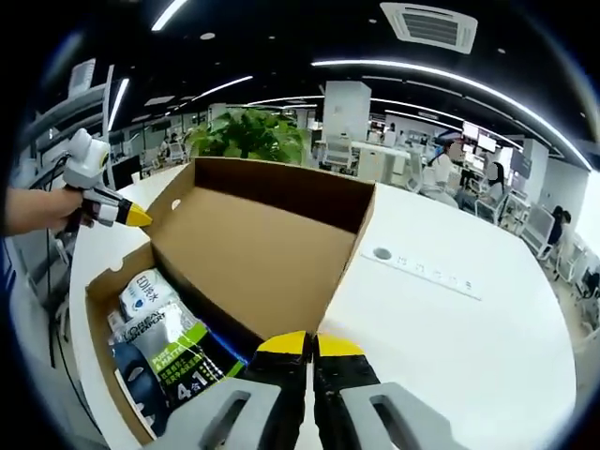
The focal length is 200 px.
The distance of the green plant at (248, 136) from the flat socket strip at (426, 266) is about 546mm.
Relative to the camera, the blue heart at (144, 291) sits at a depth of 193mm.
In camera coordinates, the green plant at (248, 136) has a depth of 468mm.
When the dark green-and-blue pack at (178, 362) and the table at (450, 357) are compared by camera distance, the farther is the table.
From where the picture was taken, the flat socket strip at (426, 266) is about 371mm away.
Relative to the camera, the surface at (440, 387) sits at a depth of 158mm.
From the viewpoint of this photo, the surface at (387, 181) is 3072mm away.
